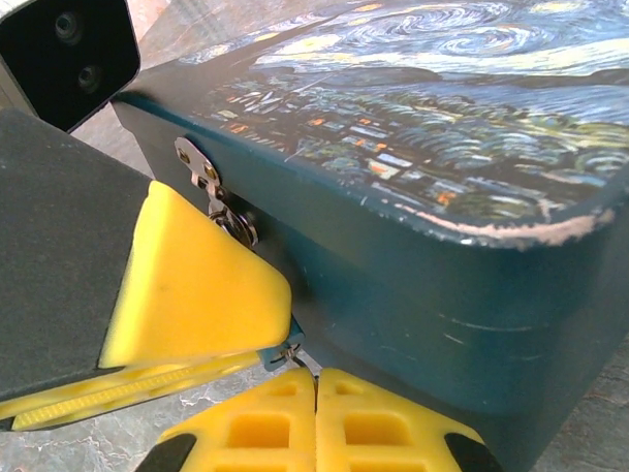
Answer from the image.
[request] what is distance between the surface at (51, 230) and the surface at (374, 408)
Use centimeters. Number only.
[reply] 6.4
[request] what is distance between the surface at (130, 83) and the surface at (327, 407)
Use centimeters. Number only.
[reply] 13.0
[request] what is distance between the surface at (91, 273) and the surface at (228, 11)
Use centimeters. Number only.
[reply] 52.1
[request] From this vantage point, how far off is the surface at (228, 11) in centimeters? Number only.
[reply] 49.9
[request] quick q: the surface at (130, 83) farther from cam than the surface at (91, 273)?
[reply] Yes
